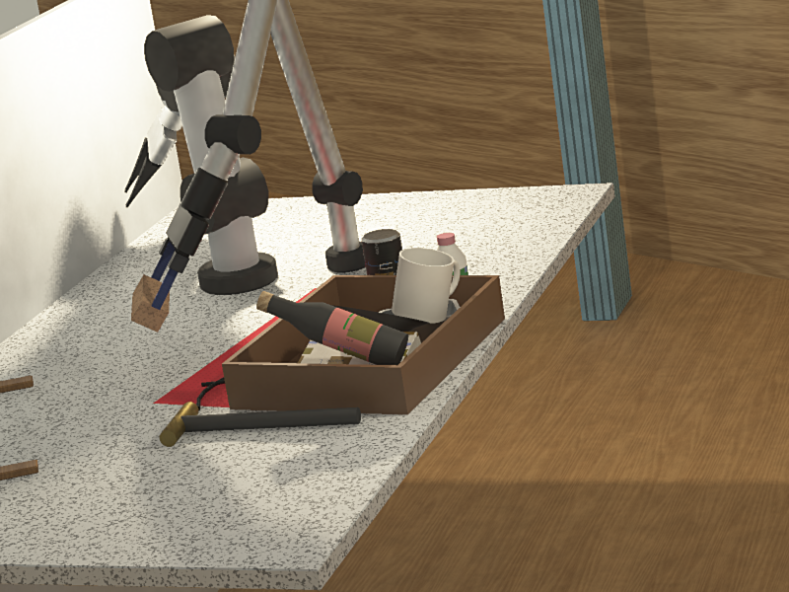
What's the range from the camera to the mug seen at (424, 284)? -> approximately 3.5 metres
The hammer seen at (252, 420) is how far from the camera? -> approximately 3.3 metres
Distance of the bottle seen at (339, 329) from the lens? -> approximately 3.4 metres
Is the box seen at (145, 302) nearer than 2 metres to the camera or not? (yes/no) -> no
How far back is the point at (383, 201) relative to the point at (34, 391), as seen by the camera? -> approximately 0.8 metres
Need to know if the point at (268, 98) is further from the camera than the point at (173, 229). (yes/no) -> yes
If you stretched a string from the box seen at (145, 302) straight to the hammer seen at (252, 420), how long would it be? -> approximately 0.3 metres
